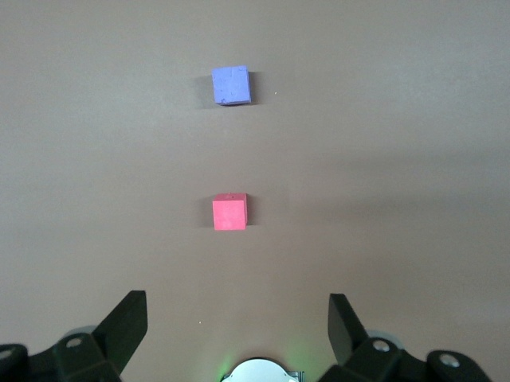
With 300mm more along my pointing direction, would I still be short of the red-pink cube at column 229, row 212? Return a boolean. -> true
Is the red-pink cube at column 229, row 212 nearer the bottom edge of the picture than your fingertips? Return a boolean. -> False.
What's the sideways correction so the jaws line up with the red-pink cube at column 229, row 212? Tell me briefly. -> About 43mm left.
